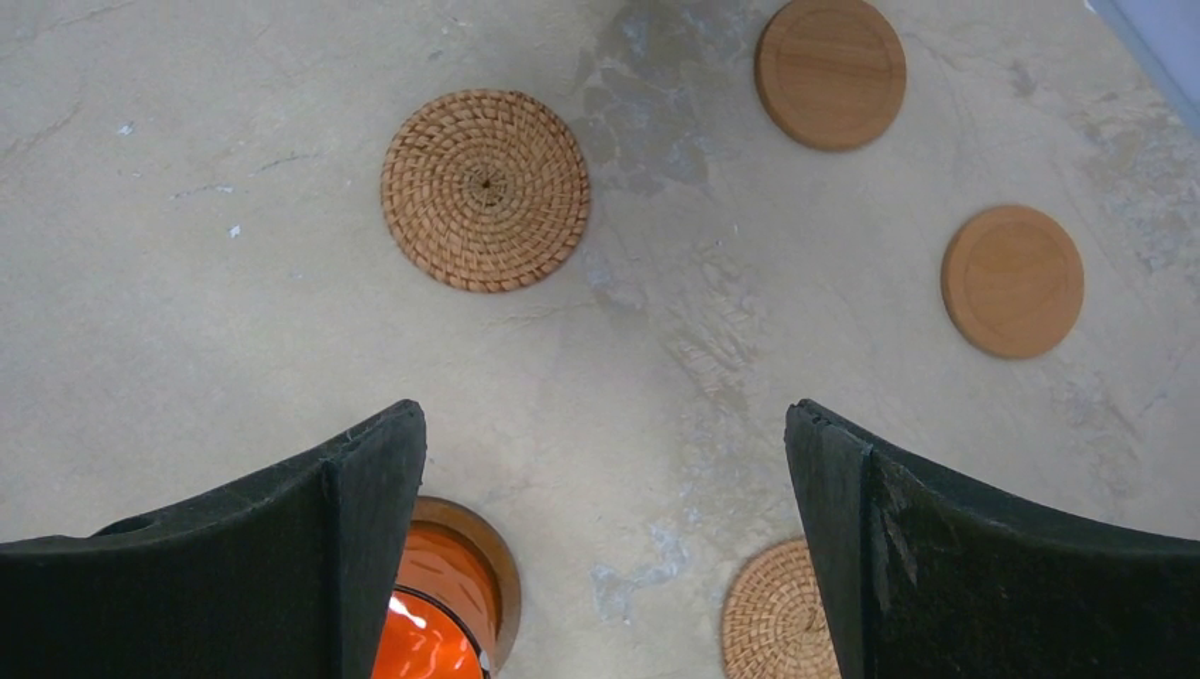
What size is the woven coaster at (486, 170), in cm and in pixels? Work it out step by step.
Physical size ~ 10.7 cm
Edge pixels: (381, 191), (589, 191)
Size in pixels = 589 - 381 = 208 px
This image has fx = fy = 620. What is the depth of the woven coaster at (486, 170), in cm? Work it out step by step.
Depth = focal length * physical size / size in pixels = 620 * 10.7 / 208 = 31.9 cm
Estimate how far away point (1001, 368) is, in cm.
36.2
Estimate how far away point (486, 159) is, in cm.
32.1
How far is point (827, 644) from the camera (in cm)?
33.9
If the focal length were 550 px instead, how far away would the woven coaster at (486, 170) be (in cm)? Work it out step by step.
Depth = focal length * physical size / size in pixels = 550 * 10.7 / 208 = 28.3 cm
